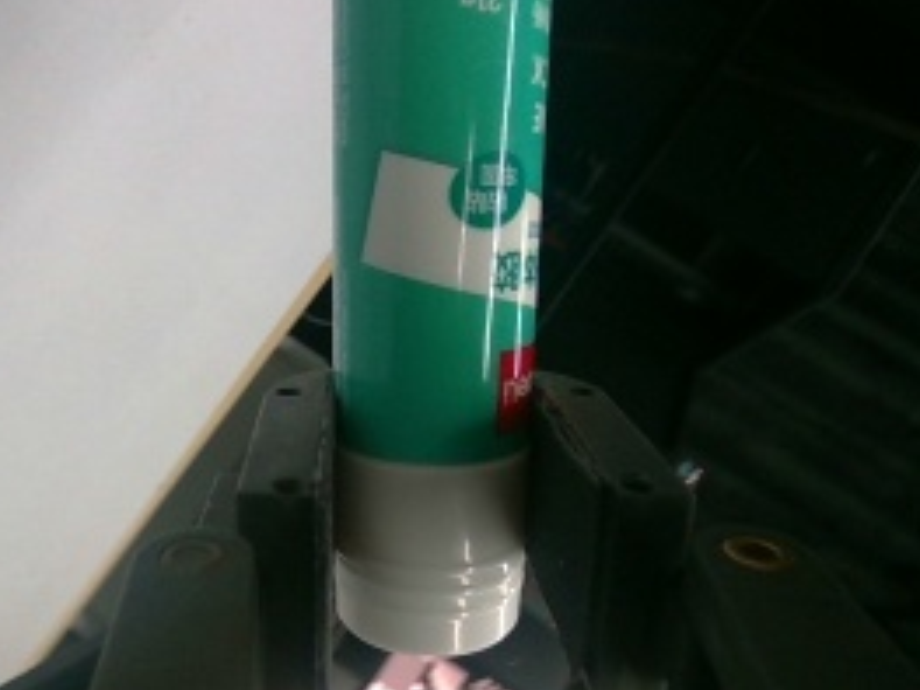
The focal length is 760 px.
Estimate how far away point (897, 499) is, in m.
1.941
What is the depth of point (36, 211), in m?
0.204
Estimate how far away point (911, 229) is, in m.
1.960
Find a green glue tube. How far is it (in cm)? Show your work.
Pixel: (439, 33)
Edge pixels: (337, 313), (533, 313)
Size in the image = 533 - 337 = 196 px
True size ≈ 2.1 cm
Depth = focal length * true size / size in the image = 760 * 2.1 / 196 = 8.1 cm
